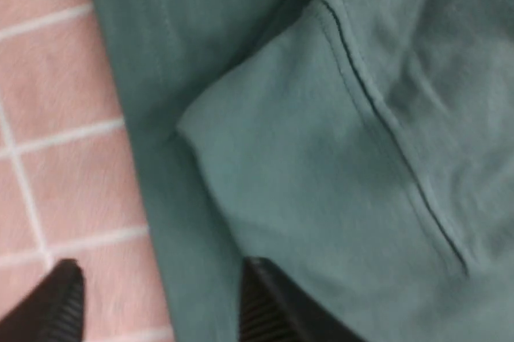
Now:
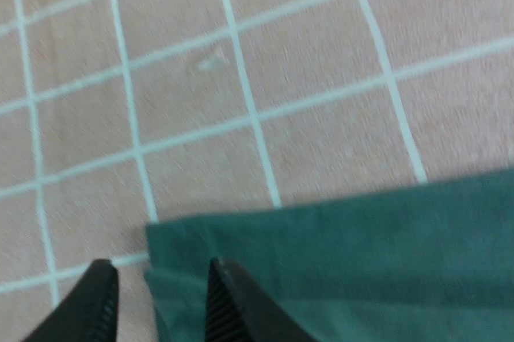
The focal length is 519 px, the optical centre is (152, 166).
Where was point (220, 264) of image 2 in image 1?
on the gripper
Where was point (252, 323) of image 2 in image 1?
on the gripper
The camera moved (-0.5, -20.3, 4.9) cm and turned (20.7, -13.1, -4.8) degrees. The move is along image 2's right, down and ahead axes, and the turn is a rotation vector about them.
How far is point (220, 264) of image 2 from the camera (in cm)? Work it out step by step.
In image 1: it moves with the camera, so can't triangulate
Estimated depth ≈ 11.2 cm
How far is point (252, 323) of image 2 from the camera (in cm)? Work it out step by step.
In image 1: it moves with the camera, so can't triangulate
Estimated depth ≈ 8.6 cm
